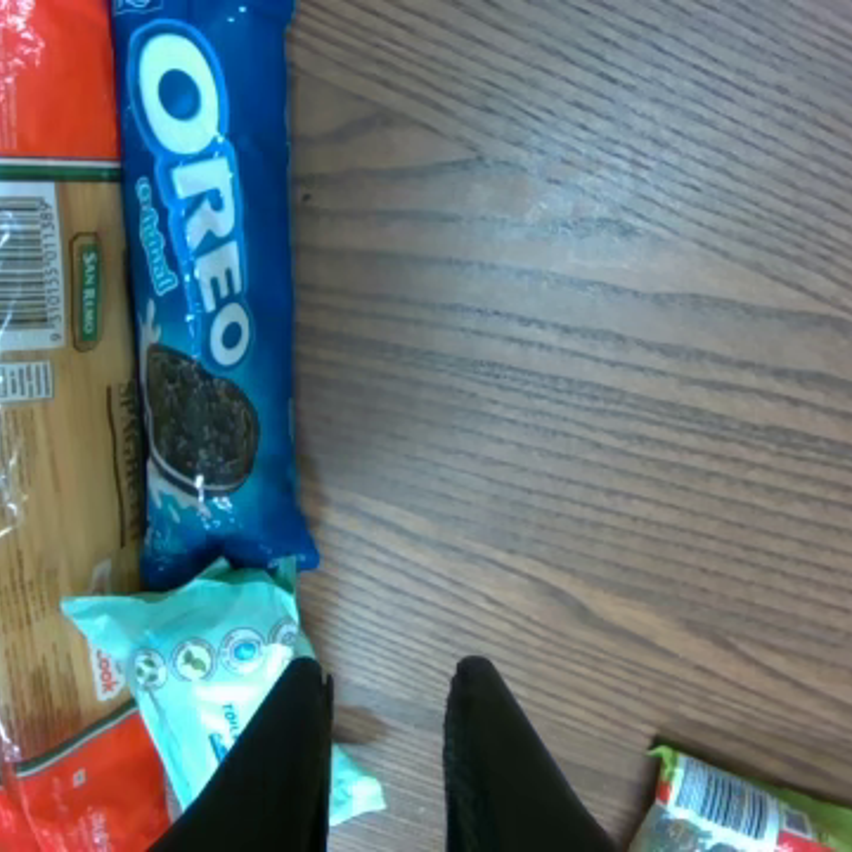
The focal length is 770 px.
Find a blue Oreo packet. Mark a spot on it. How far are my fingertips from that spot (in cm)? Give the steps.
Where the fingertips would meet: pixel (372, 700), depth: about 9.5 cm
Blue Oreo packet: pixel (199, 48), depth: about 19.5 cm
Ahead = object depth - fingertip depth = 19.5 - 9.5 = 10.0 cm
Right of the fingertips: about -4.5 cm
Down from the fingertips: about -13.0 cm
Straight-line distance = sqrt(ahead^2 + right^2 + down^2) = sqrt(10.0^2 + (-4.5)^2 + (-13.0)^2) = 17.0 cm
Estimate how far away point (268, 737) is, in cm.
7.3
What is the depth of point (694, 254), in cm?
24.6
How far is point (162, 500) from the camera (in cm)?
23.8
